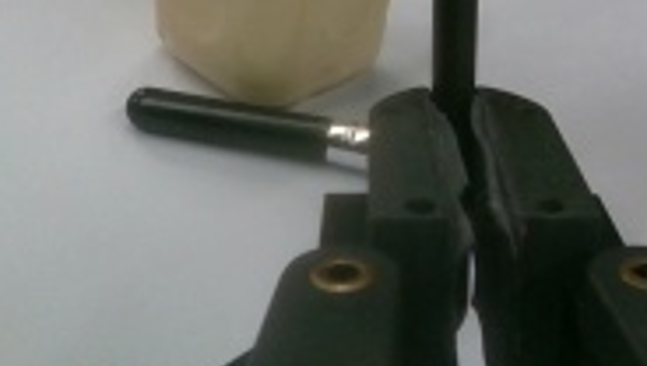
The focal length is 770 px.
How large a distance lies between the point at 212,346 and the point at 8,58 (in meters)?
0.17

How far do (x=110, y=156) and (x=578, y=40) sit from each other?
0.838 ft

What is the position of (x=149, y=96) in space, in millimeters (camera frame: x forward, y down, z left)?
(294, -33, 66)

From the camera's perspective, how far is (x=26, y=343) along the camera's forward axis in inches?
8.83

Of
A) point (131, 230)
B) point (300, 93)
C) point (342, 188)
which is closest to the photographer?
point (131, 230)

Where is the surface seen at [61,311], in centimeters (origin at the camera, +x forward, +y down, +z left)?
(23.4, 3.7, 7.6)

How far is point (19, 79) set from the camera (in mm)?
316

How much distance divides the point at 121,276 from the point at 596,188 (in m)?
0.19

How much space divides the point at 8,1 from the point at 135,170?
0.446ft

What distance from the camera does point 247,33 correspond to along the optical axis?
0.29 meters

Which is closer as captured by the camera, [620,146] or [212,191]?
[212,191]

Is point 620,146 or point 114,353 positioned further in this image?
point 620,146

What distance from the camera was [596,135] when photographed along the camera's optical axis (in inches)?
13.31

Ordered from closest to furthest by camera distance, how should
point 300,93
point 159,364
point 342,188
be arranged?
point 159,364
point 342,188
point 300,93

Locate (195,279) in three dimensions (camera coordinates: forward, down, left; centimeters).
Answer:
(24.8, 3.0, 4.0)

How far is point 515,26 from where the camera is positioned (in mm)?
406

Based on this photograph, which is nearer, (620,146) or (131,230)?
(131,230)

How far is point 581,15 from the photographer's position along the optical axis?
1.399 feet

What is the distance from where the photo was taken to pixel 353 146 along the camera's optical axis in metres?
0.29

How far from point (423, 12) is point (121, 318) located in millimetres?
245

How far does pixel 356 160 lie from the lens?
294 mm

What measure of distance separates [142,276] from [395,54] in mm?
178

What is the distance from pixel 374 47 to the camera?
0.33 meters
